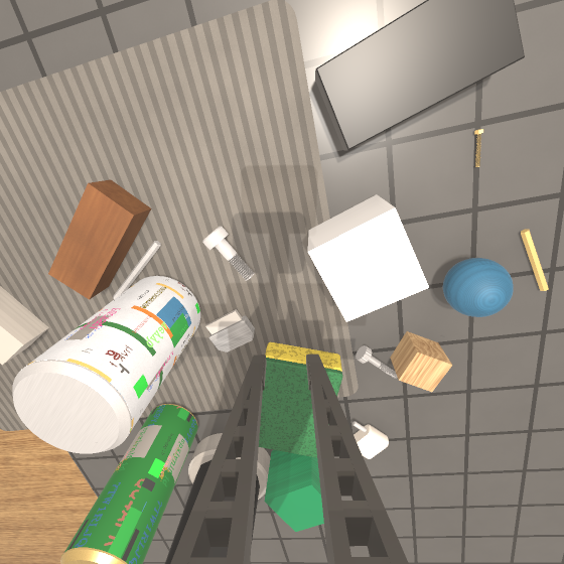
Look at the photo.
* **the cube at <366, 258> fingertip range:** 9 cm.
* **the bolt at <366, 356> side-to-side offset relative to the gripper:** Right by 7 cm.
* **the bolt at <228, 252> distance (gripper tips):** 13 cm.
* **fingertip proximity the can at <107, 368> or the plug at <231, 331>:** The can.
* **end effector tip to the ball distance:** 15 cm.
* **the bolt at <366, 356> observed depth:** 26 cm.
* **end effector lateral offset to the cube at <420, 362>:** Right by 11 cm.
